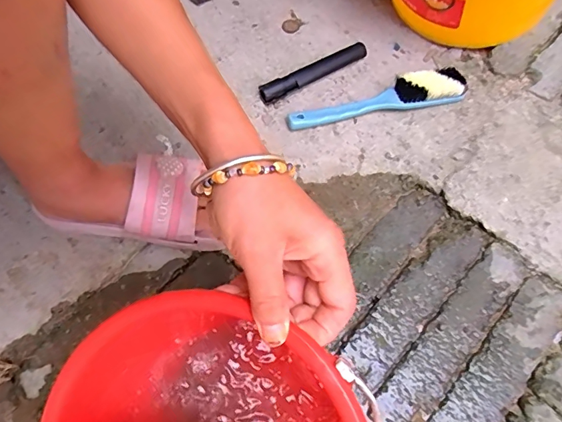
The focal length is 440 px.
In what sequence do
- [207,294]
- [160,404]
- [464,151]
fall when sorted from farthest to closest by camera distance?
[464,151] → [160,404] → [207,294]

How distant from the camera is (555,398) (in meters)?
0.435

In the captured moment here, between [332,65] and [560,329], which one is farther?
[332,65]

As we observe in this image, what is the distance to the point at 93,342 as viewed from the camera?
28.0 centimetres

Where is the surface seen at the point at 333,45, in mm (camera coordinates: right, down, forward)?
(74, -233, 627)

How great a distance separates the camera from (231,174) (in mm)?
246

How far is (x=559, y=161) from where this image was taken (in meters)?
0.536

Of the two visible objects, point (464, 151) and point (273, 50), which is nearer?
point (464, 151)

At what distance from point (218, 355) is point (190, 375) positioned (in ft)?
0.094

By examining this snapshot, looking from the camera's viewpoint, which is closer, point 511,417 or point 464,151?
point 511,417

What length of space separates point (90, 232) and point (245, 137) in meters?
0.305

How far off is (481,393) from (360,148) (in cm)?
29.9

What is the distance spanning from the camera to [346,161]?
54.5 cm

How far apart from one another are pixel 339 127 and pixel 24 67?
0.373 meters

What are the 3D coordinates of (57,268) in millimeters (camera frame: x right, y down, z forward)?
(-246, 63, 490)

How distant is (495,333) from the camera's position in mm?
459

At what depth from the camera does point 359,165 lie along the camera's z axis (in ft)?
1.783

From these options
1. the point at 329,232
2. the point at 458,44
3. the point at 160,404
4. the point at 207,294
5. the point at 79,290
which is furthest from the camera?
the point at 458,44

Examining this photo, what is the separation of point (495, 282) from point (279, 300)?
33.0 centimetres

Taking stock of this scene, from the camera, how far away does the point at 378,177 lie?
534mm

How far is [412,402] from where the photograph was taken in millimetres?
433

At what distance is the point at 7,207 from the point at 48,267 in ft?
0.318

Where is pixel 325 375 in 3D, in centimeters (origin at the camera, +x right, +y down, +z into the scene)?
(2.5, 9.3, 25.0)
